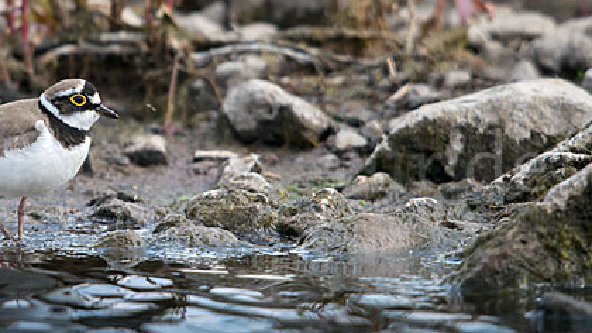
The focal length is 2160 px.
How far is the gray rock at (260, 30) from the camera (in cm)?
1365.6
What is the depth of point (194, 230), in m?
8.977
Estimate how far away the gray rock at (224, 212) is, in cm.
928.1
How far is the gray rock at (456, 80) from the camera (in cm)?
1206.2
